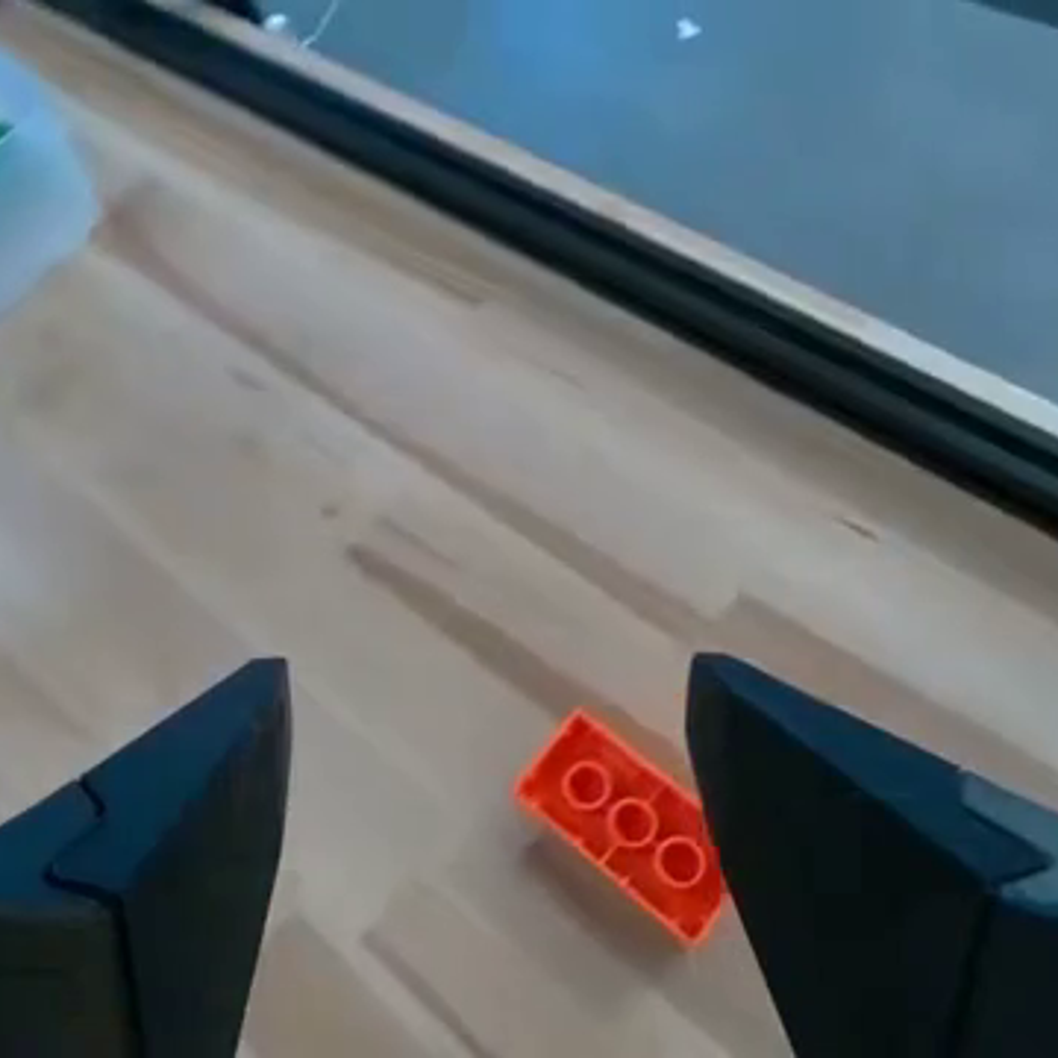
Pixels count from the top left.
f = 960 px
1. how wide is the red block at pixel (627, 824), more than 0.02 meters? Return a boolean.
True
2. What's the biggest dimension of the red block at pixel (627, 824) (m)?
Roughly 0.062 meters.
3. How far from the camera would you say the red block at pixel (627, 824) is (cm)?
Roughly 27.5 centimeters.
